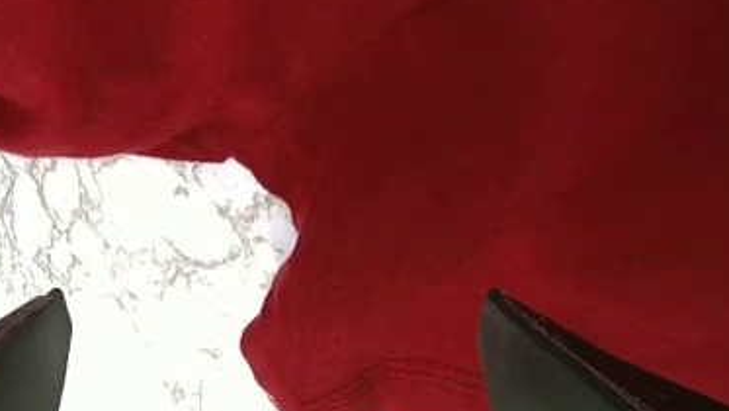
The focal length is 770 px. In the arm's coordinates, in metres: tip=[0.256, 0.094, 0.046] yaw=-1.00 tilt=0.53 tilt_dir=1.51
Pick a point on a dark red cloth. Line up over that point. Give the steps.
Dark red cloth: pixel (544, 12)
Going straight down, the gripper lands at: (331, 236)
Error right in the image: about 0.037 m
Error up in the image: about 0.054 m
Image right, in the arm's axes = (cos(yaw), sin(yaw)) = (cos(-1.00), sin(-1.00)) = (0.540, -0.841)
Image up, in the arm's axes = (-sin(yaw), cos(yaw)) = (0.841, 0.540)
Move = error right * image right + error up * image up = 0.037 * (0.540, -0.841) + 0.054 * (0.841, 0.540) = (0.065, -0.002) m
New position = tip + move = (0.256, 0.094) + (0.065, -0.002) = (0.321, 0.092) m
Length of the move = sqrt(0.065^2 + (-0.002)^2) = 0.065 m
Lined up before moving (within 0.02 m)? 0.065 >= 0.02, so no
